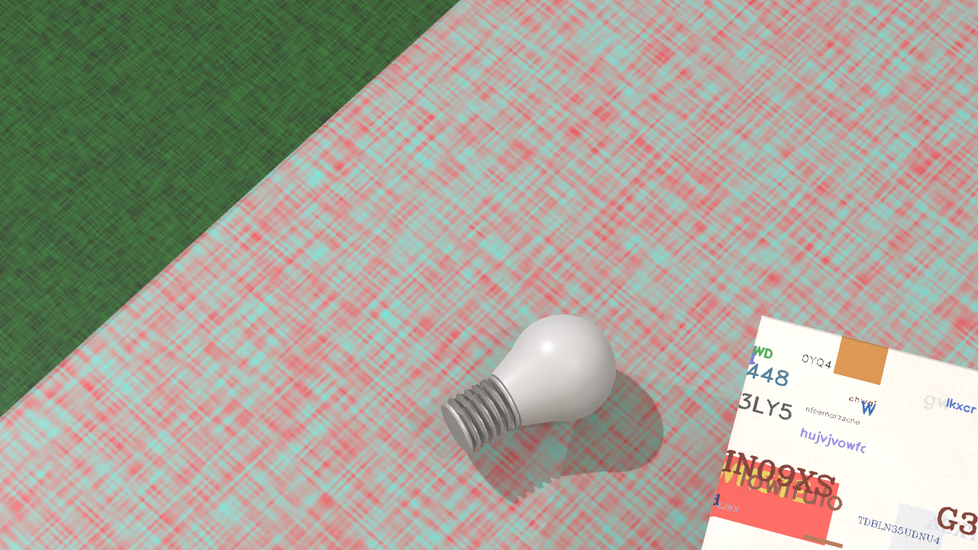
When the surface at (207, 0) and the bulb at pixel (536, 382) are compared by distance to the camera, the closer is the bulb at pixel (536, 382).
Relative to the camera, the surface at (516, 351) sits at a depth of 61.2 centimetres.
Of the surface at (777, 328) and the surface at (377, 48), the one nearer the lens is the surface at (777, 328).
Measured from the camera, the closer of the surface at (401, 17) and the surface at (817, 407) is the surface at (817, 407).
